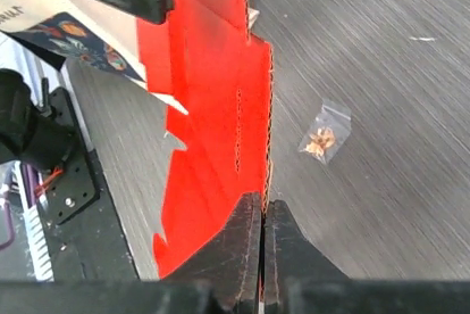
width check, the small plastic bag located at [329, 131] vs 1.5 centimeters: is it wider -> yes
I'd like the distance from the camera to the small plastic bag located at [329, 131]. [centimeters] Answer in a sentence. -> The small plastic bag located at [329, 131] is at a depth of 43.1 centimeters.
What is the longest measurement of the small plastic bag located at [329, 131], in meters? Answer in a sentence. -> The physical length of the small plastic bag located at [329, 131] comes to roughly 0.057 meters.
